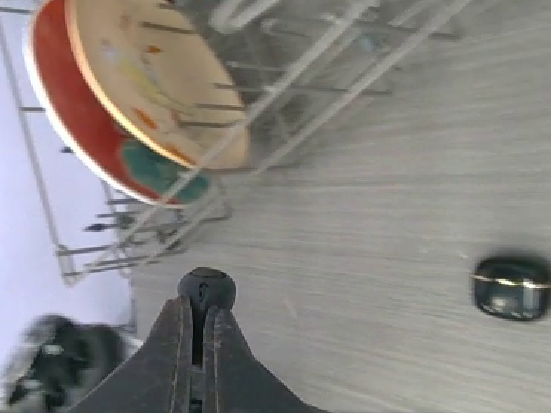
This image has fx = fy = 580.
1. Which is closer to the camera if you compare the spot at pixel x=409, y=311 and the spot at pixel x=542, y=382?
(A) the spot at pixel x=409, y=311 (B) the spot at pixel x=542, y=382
B
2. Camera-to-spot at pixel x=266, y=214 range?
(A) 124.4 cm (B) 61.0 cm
B
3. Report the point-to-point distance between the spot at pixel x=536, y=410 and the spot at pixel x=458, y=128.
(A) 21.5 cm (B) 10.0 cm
A
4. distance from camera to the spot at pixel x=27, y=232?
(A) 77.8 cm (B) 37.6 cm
A
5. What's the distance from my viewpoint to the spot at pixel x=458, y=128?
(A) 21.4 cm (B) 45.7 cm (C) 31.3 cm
B
